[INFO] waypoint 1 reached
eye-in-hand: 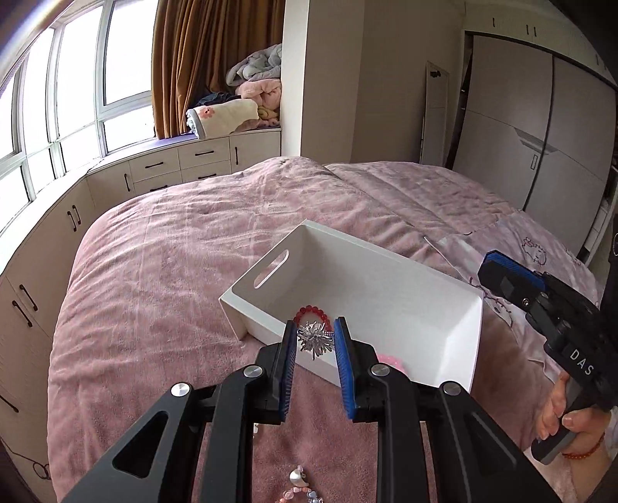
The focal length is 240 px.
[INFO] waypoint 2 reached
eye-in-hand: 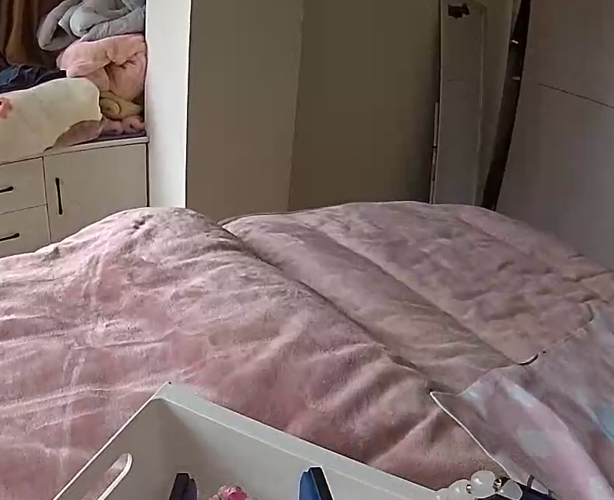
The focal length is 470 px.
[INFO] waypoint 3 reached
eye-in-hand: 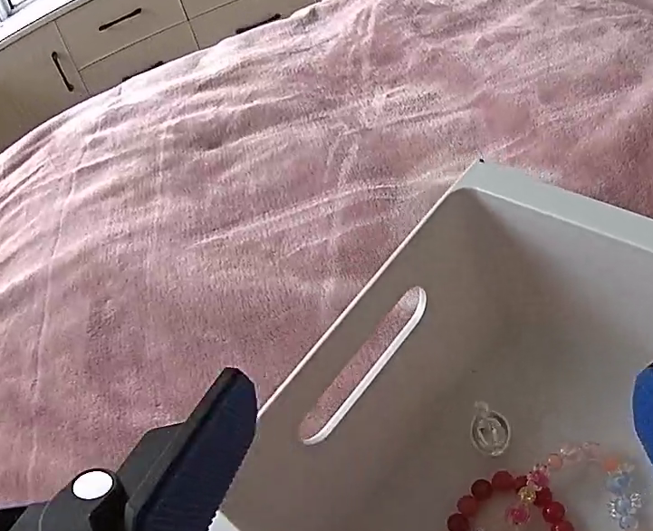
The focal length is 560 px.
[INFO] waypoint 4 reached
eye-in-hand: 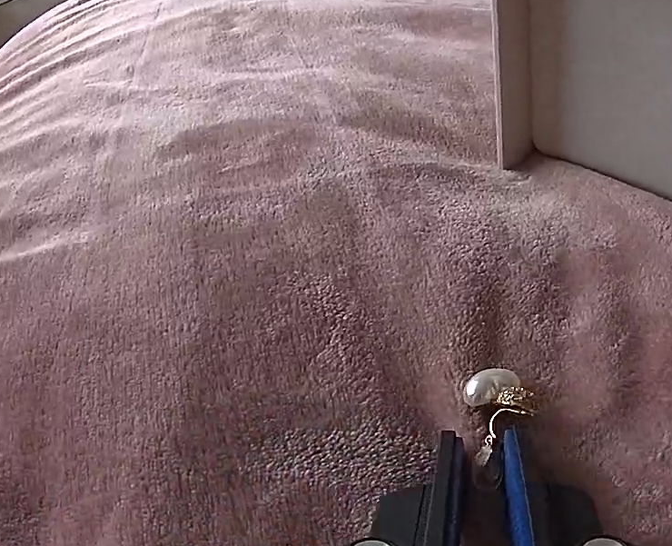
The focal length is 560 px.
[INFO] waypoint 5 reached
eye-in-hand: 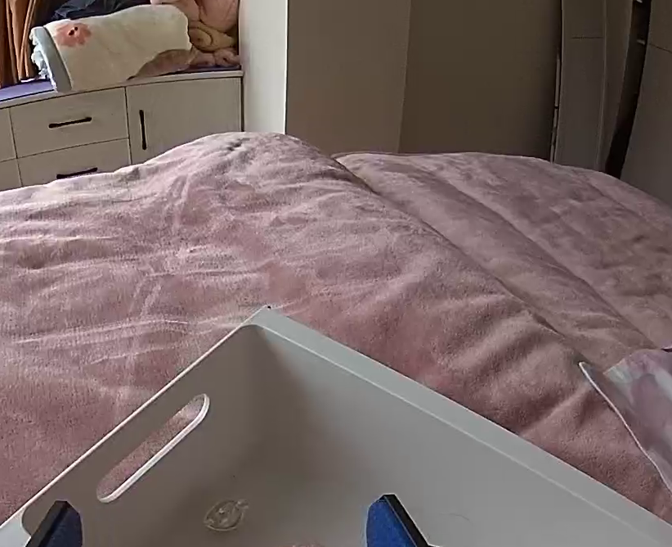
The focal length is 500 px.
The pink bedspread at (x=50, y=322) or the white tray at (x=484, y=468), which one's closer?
The white tray.
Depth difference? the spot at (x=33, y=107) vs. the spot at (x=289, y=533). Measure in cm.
98.2 cm.
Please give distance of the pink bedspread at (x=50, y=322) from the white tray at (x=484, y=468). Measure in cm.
36.2 cm.
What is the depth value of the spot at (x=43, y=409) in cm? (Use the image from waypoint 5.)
29.6 cm.
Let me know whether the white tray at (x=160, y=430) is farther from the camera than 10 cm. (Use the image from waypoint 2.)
Yes.
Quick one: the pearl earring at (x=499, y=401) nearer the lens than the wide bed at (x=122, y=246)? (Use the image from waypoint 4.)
Yes.
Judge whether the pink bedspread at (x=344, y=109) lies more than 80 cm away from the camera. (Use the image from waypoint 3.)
No.
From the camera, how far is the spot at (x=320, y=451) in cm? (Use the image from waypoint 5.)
28.0 cm.
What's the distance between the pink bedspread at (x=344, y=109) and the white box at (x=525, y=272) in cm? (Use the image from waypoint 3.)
27.5 cm.
